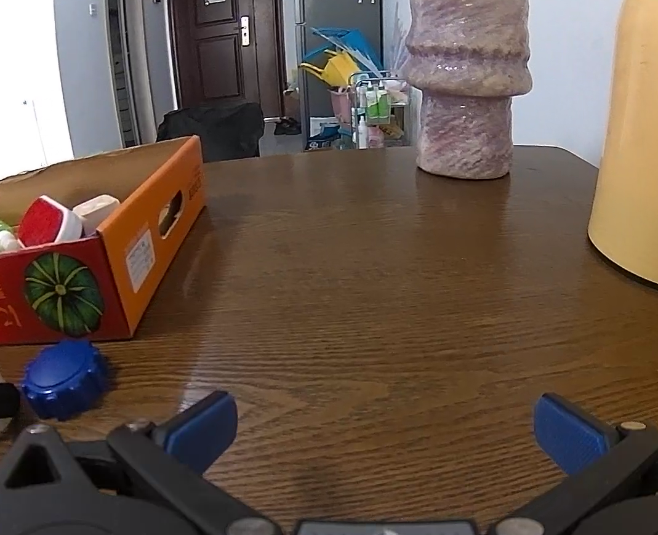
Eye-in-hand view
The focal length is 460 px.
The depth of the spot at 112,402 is 8.6 inches.
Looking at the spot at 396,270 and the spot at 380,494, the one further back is the spot at 396,270.
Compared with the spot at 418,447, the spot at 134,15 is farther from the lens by 125.8 inches.
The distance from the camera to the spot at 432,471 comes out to 6.6 inches.
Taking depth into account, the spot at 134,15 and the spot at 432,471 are 171.8 inches apart.
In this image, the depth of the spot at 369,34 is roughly 105.9 inches.
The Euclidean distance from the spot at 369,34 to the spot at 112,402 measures 116.2 inches.
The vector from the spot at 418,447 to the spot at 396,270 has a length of 5.9 inches.
